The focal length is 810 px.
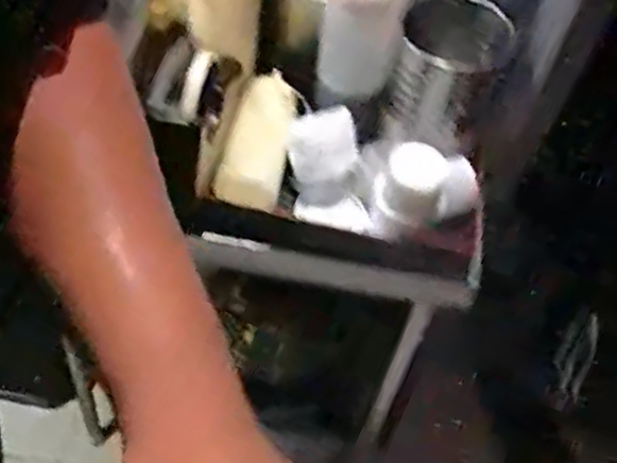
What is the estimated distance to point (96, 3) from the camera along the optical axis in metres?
0.389

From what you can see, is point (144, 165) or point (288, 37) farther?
point (288, 37)

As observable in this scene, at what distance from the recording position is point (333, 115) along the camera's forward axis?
867 mm

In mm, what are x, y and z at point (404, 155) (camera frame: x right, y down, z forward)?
(95, -76, 802)

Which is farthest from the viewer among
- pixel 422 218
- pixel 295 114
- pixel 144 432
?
pixel 295 114

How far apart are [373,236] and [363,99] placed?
0.150 meters

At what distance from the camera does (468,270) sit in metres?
0.826

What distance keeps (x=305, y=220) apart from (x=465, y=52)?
23.5cm

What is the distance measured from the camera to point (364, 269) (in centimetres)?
87.2

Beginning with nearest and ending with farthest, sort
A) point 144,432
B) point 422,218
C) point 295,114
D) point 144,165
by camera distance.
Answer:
point 144,432, point 144,165, point 422,218, point 295,114

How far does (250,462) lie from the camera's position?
361 mm

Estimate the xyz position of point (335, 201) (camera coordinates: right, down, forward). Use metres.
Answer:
(0.028, -0.032, 0.852)

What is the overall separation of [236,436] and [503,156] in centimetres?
54.9

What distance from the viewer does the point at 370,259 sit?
0.858 metres

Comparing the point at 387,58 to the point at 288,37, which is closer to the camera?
the point at 387,58

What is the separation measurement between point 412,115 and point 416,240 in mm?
137

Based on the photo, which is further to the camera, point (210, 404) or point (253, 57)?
point (253, 57)

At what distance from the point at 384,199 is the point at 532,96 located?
0.172 metres

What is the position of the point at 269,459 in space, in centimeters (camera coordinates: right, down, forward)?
(-1.8, 10.2, 36.3)

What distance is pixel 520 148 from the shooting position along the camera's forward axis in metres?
0.813

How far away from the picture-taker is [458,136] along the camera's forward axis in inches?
33.23

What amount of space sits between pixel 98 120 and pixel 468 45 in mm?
468

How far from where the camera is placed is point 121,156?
0.405 m
